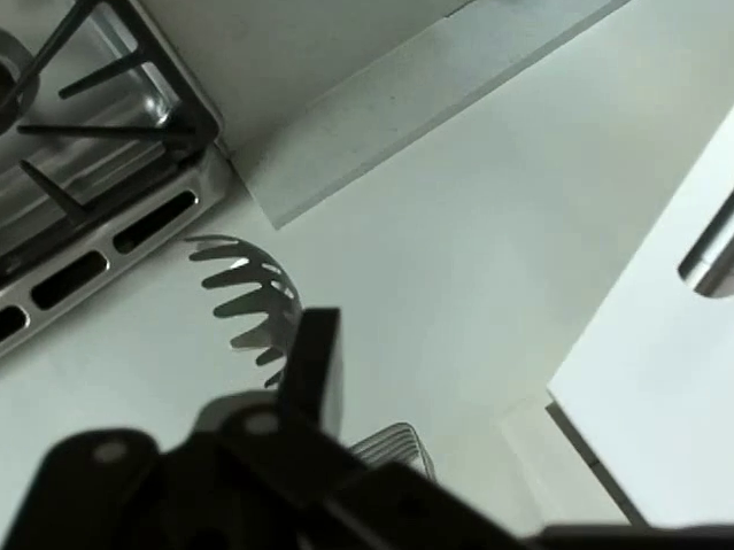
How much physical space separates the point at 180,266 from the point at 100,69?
0.226m

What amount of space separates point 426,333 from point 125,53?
0.345 meters

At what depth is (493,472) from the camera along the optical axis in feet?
2.249

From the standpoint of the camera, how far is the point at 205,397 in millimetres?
777

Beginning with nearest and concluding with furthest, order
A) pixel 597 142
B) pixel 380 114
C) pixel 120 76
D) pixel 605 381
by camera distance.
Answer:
1. pixel 605 381
2. pixel 120 76
3. pixel 597 142
4. pixel 380 114

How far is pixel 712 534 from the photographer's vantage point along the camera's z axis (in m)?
0.096

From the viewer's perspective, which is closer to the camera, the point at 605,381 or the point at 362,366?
the point at 605,381

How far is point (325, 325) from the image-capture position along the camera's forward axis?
146 mm

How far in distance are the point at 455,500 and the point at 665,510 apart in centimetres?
25.0

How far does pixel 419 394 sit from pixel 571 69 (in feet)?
1.167

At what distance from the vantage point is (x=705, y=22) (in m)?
0.803

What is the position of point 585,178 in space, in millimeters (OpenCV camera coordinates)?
(202, -89, 769)

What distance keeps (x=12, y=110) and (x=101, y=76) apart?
0.077m

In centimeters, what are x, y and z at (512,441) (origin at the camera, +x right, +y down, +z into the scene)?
(12.0, 13.6, 69.1)

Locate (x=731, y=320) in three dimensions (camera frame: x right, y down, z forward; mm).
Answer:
(119, 15, 271)

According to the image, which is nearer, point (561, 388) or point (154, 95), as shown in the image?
point (561, 388)

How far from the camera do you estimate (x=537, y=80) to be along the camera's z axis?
2.701 feet

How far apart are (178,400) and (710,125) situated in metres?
0.550

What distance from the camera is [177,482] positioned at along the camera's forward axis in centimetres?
11.3

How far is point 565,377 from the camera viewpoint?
34.8cm

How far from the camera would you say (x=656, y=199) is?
0.743 meters

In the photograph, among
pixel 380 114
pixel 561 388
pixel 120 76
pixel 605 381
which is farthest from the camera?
pixel 380 114

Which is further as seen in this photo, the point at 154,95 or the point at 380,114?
the point at 380,114
